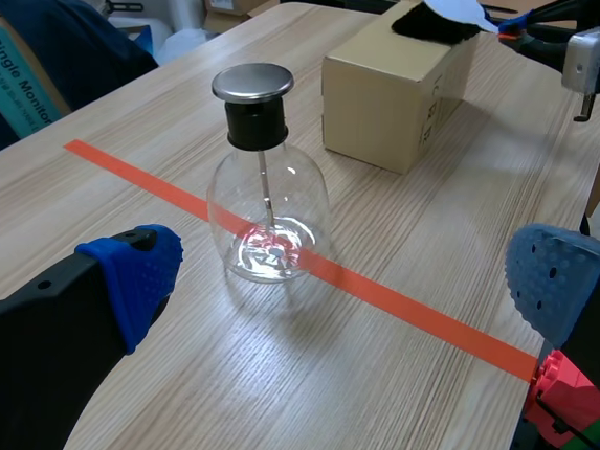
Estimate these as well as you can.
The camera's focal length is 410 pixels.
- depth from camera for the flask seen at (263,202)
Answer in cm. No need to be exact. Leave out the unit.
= 28
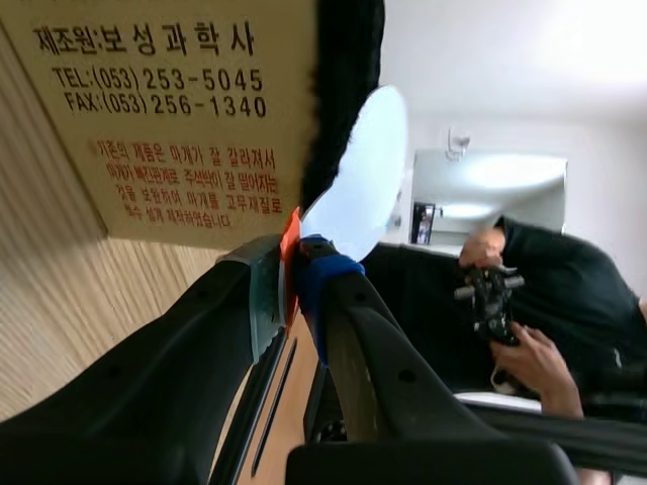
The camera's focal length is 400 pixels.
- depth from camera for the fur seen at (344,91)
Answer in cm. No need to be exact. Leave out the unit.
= 11
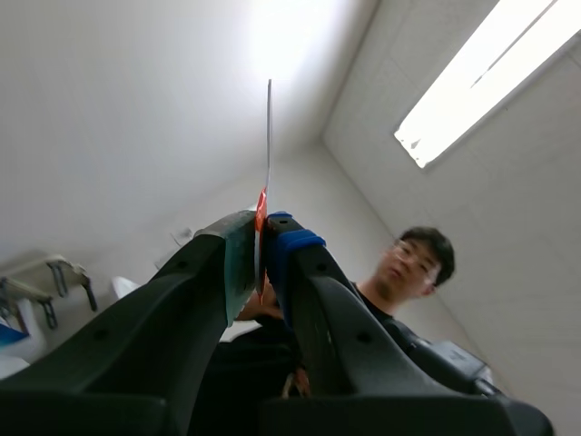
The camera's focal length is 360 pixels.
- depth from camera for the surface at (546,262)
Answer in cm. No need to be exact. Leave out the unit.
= 156
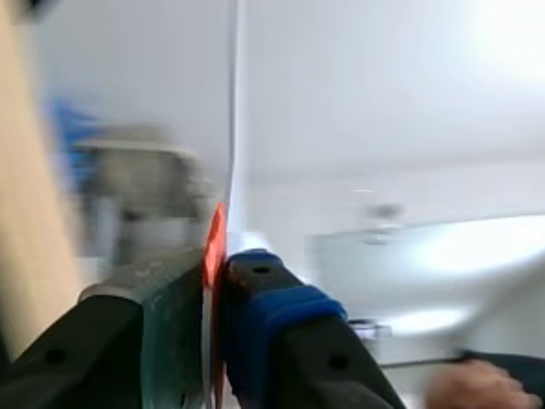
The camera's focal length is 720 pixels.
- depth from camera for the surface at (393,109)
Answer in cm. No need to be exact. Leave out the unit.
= 211
